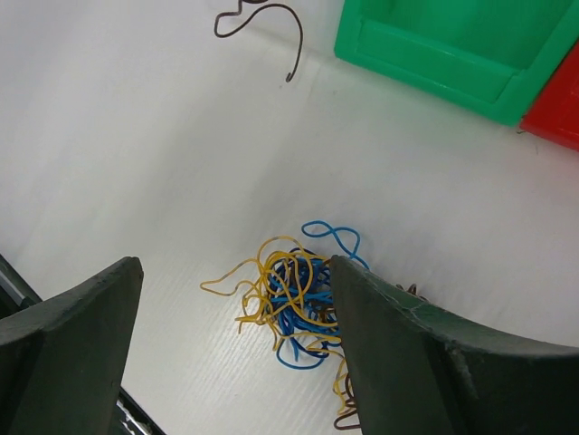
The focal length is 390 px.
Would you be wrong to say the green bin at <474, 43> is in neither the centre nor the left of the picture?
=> No
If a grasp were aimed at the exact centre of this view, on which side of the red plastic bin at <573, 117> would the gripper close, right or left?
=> Left
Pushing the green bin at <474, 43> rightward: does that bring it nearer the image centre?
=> No
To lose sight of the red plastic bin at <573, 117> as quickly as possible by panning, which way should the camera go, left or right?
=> Left
